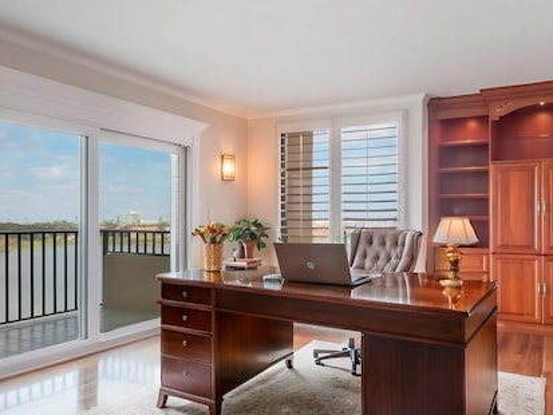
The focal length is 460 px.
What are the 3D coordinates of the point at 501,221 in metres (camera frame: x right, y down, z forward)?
(2.42, 0.15, 4.73)

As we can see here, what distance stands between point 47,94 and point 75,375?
219cm

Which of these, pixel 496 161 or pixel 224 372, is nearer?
pixel 224 372

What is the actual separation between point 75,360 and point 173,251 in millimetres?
1477

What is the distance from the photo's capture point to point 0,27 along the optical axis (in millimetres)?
3411

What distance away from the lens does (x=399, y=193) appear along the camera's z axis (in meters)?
5.05

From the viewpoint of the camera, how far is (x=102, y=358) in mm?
3936

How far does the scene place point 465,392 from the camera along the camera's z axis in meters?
1.80

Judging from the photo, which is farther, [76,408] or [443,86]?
[443,86]

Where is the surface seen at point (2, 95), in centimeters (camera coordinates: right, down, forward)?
(-199, -81, 350)

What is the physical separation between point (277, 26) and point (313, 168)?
2555 mm

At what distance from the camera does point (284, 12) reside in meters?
3.04

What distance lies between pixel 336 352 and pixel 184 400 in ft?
4.35

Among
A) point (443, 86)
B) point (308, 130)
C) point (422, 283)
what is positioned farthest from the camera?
point (308, 130)

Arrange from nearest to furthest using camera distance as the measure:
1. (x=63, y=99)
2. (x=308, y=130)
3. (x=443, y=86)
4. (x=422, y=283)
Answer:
(x=422, y=283)
(x=63, y=99)
(x=443, y=86)
(x=308, y=130)

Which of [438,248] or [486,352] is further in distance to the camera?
[438,248]

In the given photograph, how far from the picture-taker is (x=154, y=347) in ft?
13.9

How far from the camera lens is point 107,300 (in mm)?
4633

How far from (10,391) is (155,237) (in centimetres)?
196

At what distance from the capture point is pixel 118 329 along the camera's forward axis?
14.5ft

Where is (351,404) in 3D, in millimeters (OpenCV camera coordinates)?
(471, 1231, 2801)

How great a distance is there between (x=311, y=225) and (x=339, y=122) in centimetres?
130

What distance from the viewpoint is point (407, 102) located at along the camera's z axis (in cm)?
505
